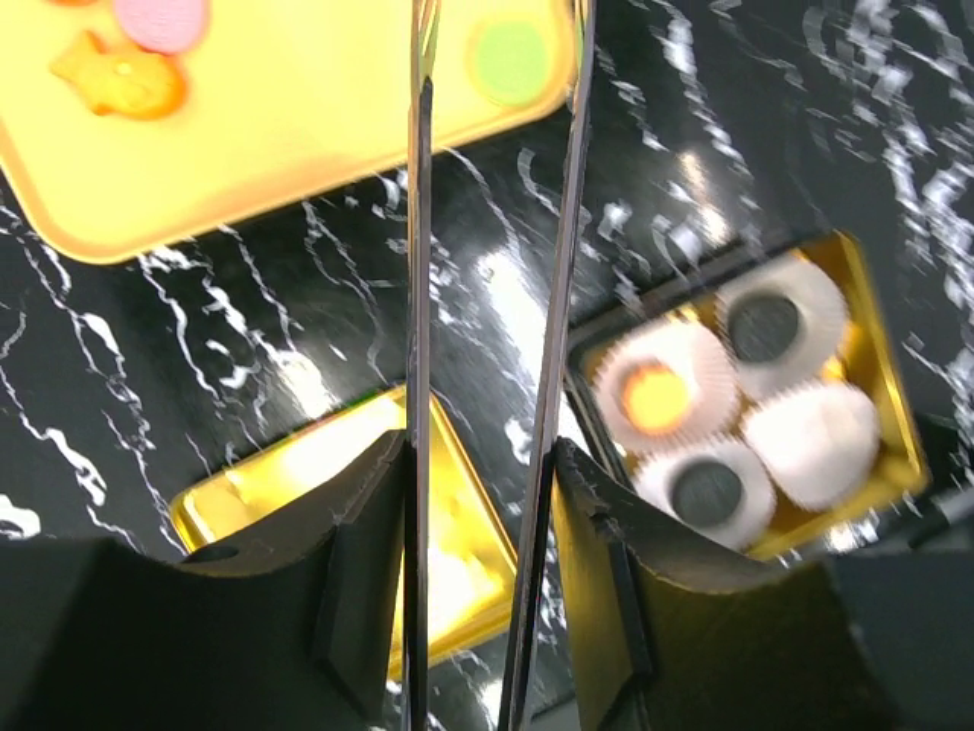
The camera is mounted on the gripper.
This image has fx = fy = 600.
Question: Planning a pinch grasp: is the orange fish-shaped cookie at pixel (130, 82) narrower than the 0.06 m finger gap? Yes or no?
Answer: Yes

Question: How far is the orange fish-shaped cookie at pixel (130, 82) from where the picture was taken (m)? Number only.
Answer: 0.296

